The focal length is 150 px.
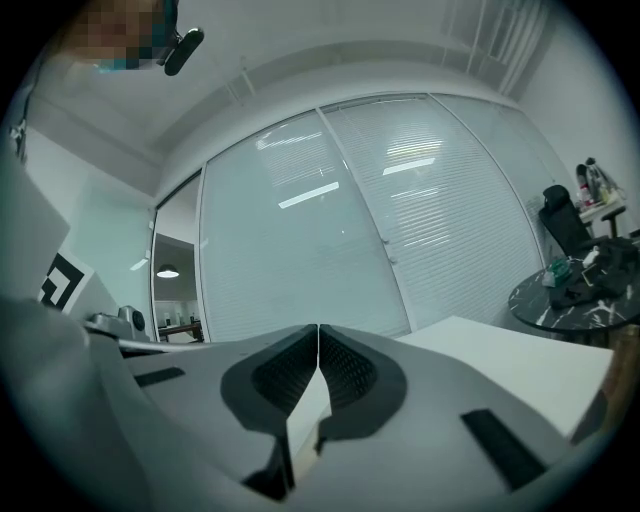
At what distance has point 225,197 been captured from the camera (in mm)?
887

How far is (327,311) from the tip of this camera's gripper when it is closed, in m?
0.560

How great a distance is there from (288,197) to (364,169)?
0.438m

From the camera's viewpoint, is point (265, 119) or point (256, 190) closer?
point (256, 190)

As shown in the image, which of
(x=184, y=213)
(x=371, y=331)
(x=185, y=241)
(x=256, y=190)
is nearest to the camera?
(x=371, y=331)

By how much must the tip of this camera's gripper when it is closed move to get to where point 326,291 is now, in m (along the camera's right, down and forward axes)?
(0.028, 0.117, 0.540)

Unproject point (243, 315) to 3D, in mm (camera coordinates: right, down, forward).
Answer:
(-403, 324, 694)

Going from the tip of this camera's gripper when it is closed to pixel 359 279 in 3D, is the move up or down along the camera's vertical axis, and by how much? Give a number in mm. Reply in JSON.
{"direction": "down", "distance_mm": 62}

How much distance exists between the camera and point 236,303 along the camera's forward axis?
714mm

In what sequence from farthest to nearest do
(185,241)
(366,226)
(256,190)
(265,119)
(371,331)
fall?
1. (185,241)
2. (265,119)
3. (256,190)
4. (366,226)
5. (371,331)

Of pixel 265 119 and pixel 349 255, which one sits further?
pixel 265 119

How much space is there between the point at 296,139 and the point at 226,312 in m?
1.166

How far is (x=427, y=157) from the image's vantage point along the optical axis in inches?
26.70

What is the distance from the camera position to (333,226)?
70.1cm

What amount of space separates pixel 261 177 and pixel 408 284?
100.1 centimetres

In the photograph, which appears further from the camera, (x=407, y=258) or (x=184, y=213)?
(x=184, y=213)

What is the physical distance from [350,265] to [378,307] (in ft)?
0.708

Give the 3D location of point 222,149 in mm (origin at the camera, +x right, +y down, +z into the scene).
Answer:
(-863, -899, 1020)

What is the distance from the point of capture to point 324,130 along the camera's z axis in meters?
0.853

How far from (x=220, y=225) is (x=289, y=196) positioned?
48.7 centimetres

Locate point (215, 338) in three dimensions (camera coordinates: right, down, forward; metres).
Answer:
(-0.612, 0.496, 0.695)

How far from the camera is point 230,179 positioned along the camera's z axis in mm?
919

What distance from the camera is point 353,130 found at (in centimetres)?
81.5

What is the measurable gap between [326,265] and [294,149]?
777 millimetres

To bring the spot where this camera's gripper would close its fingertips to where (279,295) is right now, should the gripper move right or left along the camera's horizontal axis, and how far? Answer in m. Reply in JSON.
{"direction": "left", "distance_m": 0.191}

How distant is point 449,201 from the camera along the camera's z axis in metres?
0.608

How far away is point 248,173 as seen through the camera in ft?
2.922
